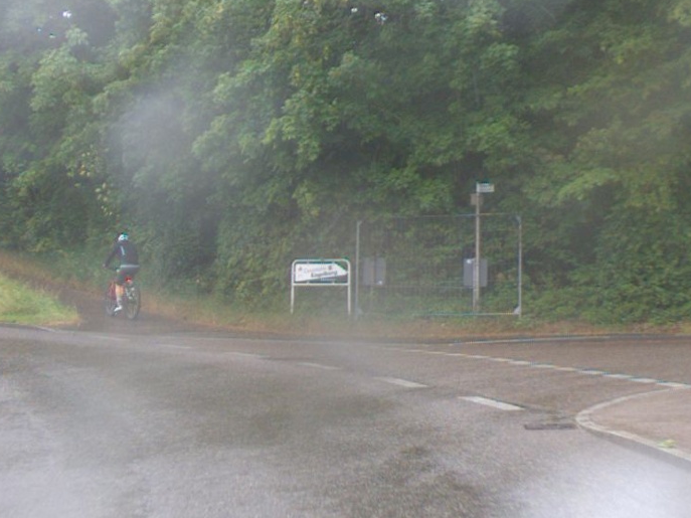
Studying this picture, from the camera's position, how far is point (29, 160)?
4567cm

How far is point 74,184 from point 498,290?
1802 cm

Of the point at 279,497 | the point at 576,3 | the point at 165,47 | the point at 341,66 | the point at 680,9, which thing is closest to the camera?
the point at 279,497

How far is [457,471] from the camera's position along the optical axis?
12.0 metres

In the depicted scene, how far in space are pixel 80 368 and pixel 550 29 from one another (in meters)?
13.3

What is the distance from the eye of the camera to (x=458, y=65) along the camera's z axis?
95.3 ft

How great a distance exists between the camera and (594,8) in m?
32.6

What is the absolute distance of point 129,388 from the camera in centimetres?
1857

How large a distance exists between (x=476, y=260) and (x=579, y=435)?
1660 centimetres

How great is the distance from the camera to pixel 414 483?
11273mm

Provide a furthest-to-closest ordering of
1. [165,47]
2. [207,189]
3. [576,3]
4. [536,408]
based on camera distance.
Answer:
[207,189]
[165,47]
[576,3]
[536,408]

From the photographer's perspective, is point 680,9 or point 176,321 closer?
point 680,9

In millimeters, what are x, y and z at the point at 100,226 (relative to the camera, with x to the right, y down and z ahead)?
(-6298, -784, 42823)

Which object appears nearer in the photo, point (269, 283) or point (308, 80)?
point (308, 80)

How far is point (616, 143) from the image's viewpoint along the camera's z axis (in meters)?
29.2

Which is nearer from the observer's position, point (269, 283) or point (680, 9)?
point (680, 9)

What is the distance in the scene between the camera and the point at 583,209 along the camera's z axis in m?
29.4

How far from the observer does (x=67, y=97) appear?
4041cm

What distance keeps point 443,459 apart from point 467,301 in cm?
1837

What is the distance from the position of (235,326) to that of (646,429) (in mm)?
20163

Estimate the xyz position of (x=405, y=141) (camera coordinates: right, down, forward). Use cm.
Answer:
(116, -215, 3123)

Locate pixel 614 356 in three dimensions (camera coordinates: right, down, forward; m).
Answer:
(3.90, 1.35, 23.32)

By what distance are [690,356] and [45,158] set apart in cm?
2406
